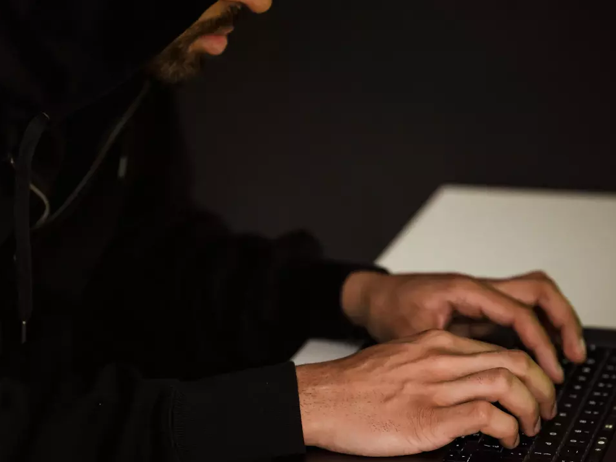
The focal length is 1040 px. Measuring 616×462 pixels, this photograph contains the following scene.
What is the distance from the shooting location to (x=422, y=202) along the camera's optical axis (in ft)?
7.79

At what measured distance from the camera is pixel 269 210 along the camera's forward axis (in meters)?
2.49

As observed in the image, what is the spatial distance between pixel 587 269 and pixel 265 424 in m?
0.62

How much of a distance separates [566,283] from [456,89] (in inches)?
40.7

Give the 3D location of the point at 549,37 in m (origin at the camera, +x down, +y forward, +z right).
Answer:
(-0.40, 2.17, 0.50)

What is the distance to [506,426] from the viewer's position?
0.84 meters

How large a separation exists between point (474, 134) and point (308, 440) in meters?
1.50

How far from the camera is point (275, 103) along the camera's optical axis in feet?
7.92

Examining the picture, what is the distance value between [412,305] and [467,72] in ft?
4.05

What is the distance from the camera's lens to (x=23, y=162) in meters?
0.99

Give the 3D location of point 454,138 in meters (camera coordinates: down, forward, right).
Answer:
(-0.20, 2.29, 0.32)

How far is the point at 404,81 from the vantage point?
229 cm

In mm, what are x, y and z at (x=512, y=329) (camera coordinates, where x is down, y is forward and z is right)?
(101, 1069, 209)

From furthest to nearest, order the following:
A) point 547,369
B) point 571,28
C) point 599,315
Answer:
point 571,28 > point 599,315 > point 547,369

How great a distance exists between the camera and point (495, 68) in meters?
2.22

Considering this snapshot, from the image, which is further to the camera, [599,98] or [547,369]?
[599,98]

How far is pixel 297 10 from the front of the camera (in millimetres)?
2327

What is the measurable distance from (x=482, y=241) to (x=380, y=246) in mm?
1031

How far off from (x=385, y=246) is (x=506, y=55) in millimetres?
531

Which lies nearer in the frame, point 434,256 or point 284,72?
point 434,256

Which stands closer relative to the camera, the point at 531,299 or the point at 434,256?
the point at 531,299

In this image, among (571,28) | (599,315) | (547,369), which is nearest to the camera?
(547,369)

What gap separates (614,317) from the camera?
3.91ft
